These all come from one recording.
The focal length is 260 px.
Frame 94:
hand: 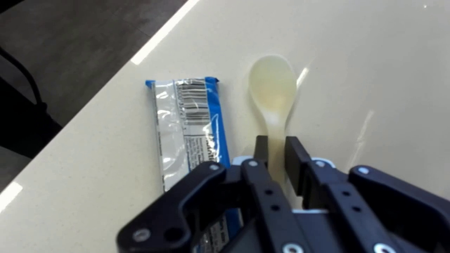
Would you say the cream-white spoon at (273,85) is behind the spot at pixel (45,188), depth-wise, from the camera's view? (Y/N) Y
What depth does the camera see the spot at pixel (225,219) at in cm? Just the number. 14.4
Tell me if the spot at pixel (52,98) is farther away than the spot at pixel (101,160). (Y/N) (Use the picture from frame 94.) Y
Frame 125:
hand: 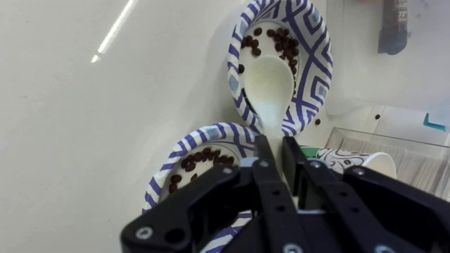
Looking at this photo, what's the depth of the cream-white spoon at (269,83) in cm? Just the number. 19.9
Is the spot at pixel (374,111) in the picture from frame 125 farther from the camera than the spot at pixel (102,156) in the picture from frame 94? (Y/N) Y
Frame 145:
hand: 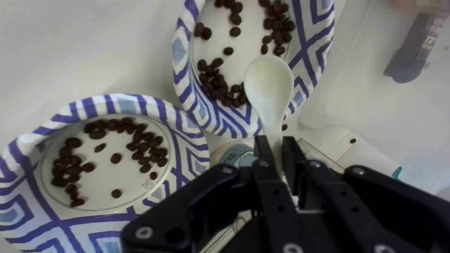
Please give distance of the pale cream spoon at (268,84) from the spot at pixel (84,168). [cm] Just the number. 16.3
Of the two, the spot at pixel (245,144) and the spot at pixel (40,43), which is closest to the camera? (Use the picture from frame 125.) spot at pixel (40,43)
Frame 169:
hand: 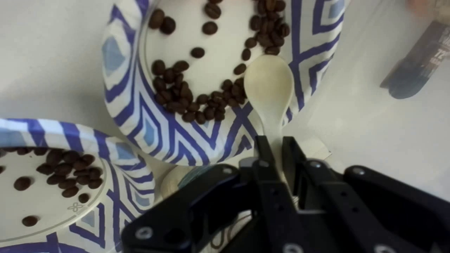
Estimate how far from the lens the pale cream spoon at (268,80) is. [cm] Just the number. 19.0
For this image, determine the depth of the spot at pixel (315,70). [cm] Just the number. 18.4
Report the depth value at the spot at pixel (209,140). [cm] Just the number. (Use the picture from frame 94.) 15.8
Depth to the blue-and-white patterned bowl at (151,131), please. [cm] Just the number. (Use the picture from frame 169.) 15.3
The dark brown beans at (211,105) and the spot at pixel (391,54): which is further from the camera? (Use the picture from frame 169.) spot at pixel (391,54)
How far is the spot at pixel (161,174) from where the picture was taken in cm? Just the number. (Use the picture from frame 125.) 21.1
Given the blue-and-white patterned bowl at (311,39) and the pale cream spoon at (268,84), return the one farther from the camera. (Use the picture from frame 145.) blue-and-white patterned bowl
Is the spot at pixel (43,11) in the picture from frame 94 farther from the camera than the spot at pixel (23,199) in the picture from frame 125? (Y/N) Y
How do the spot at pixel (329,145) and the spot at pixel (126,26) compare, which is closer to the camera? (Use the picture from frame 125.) spot at pixel (126,26)
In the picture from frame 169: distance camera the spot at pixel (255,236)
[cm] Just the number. 8.4
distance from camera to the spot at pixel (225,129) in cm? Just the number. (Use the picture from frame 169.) 19.9
